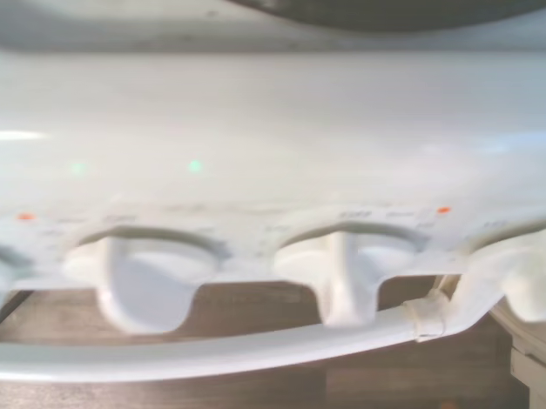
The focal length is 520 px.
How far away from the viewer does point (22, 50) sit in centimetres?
12.3

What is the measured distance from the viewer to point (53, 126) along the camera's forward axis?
120mm

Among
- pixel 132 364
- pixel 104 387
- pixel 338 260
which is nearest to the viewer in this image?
pixel 338 260

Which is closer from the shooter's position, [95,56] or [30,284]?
[95,56]

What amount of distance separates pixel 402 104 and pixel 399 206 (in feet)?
0.127

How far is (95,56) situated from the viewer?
0.397 feet

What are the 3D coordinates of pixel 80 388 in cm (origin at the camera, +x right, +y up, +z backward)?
(-38.4, -36.8, -105.6)

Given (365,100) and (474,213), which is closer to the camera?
(365,100)

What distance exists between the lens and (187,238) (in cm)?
16.9

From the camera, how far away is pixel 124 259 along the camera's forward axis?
0.158 m

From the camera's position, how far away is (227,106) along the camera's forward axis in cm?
12.1

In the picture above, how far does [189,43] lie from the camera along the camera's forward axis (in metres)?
0.132

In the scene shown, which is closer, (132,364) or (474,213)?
(474,213)

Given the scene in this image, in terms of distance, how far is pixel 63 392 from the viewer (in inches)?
41.60

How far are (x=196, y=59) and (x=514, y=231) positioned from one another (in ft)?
0.386

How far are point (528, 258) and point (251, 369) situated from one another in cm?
15.5

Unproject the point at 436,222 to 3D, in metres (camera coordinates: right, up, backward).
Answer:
(0.051, -0.006, -0.163)

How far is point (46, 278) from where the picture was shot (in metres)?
0.204

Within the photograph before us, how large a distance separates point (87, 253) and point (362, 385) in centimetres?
100.2

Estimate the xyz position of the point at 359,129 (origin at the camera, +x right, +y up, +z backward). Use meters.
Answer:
(0.020, 0.018, -0.123)

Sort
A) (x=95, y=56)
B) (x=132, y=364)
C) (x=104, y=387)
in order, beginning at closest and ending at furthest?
(x=95, y=56)
(x=132, y=364)
(x=104, y=387)

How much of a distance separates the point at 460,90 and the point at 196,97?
0.202 ft

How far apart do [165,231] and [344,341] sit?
14.1cm
